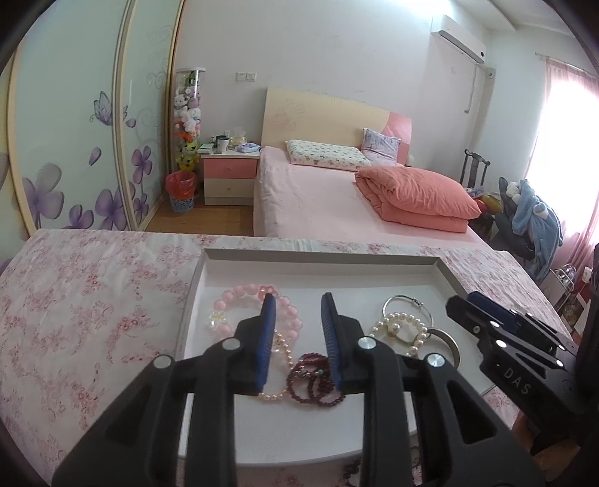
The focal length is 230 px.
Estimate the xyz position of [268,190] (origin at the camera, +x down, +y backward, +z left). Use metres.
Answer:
(-0.294, -1.216, 0.161)

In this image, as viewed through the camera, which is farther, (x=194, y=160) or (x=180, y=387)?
(x=194, y=160)

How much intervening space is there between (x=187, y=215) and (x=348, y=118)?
162.4 centimetres

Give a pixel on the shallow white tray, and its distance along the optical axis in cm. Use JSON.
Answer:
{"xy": [444, 272], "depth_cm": 28.1}

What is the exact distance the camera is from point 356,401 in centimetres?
15.3

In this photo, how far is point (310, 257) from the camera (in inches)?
10.26

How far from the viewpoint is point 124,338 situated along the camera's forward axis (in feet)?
0.516

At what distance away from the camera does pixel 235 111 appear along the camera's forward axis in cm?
170.2

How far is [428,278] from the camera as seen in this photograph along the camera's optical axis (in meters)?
0.295

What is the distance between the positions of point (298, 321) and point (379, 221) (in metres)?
1.008

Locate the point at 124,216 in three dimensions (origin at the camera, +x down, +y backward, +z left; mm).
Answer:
(-177, -1151, 1114)

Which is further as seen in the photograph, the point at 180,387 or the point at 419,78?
the point at 419,78

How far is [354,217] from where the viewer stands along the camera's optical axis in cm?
108.9

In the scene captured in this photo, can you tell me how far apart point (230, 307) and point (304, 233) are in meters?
0.710

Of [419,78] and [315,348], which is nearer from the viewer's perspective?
[315,348]

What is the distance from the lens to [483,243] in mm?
1143

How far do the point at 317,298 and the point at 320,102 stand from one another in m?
1.971

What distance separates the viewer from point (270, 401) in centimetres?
14.7
